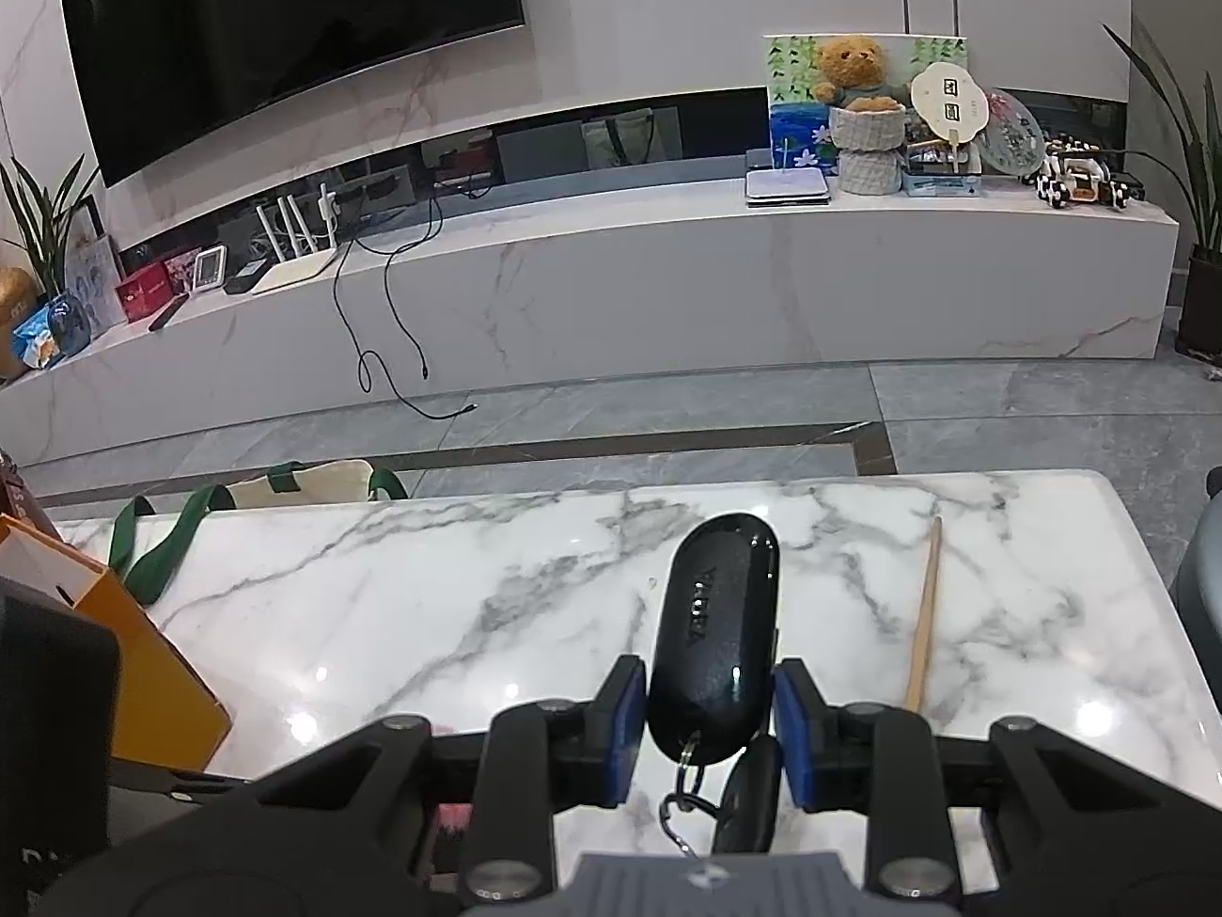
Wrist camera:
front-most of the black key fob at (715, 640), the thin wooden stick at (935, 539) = black key fob
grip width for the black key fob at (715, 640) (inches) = 1
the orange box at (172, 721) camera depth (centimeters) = 26
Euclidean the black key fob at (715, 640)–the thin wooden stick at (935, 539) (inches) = 10
